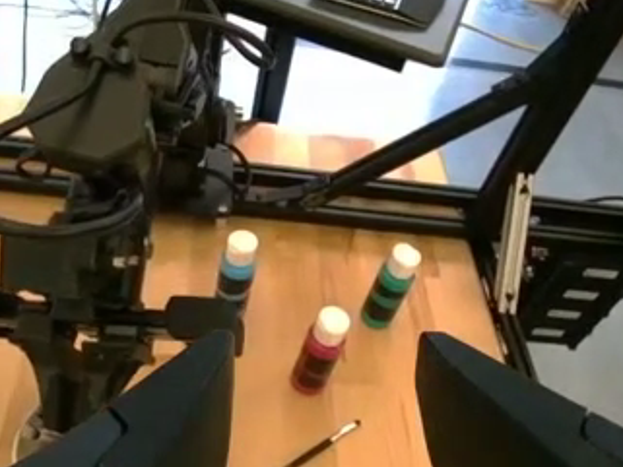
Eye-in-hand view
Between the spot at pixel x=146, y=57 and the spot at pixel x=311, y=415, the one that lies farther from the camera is the spot at pixel x=311, y=415.
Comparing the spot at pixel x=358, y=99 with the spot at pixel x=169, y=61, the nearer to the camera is the spot at pixel x=169, y=61.
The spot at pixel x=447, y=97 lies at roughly 2637mm from the camera.
